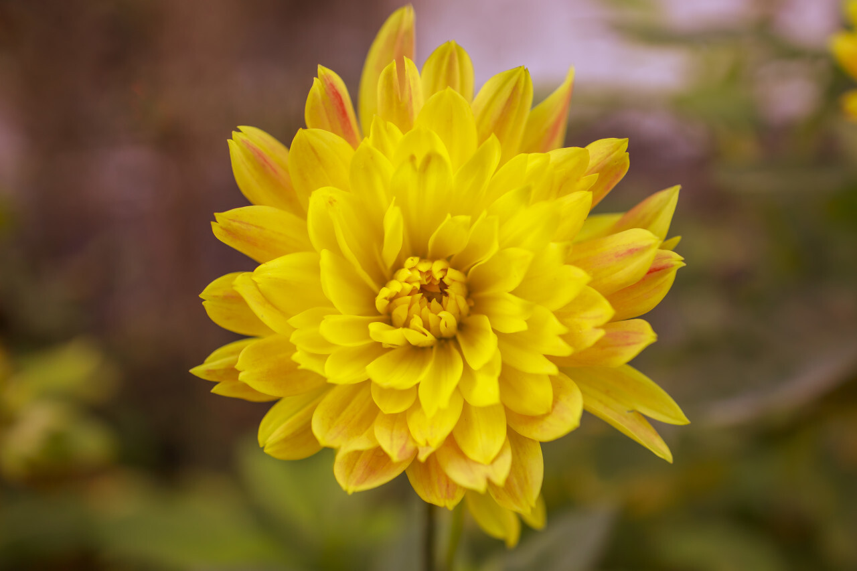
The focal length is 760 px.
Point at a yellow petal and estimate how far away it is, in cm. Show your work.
Location: (382, 57)
Edge pixels: (360, 122), (408, 5)
Size in the image = √((408 - 360)² + (122 - 5)²) = 126 px
Real size ≈ 2.4 cm
Depth = focal length · real size / size in the image = 760 · 2.4 / 126 = 14.5 cm
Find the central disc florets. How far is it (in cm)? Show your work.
Location: (425, 298)
Edge pixels: (378, 292), (469, 302)
Size in the image = √((469 - 378)² + (302 - 292)²) = 92 px
Real size ≈ 1.8 cm
Depth = focal length · real size / size in the image = 760 · 1.8 / 92 = 14.9 cm
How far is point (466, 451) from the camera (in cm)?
12.7
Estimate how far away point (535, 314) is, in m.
0.131
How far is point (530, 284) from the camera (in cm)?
13.4
